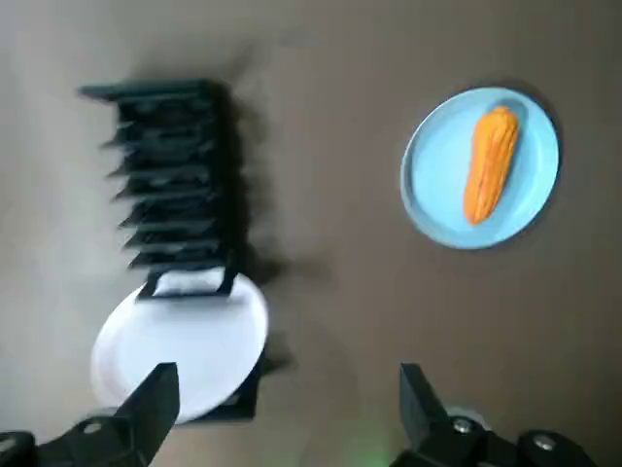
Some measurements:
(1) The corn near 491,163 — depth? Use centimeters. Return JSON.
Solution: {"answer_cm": 41.2}
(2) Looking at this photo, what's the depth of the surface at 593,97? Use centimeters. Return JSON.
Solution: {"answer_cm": 43.2}
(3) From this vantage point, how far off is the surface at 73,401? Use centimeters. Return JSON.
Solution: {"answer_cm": 54.6}
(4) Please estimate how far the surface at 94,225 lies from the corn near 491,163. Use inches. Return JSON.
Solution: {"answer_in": 18.7}
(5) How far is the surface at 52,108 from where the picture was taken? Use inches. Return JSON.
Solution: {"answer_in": 16.5}
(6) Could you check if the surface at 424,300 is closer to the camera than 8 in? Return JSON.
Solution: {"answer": false}
